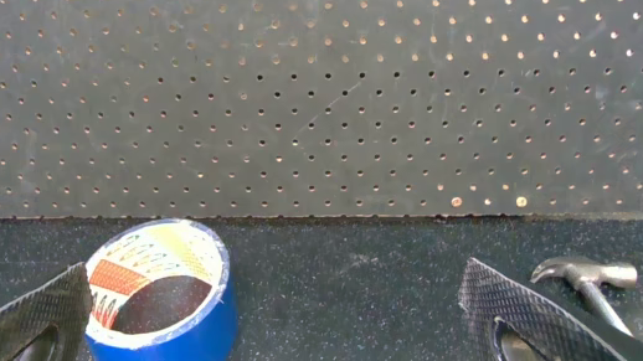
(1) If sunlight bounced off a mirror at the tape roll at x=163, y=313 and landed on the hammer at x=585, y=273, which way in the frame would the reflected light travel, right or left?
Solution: right
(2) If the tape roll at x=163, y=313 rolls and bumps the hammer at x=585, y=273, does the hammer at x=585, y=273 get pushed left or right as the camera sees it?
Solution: right
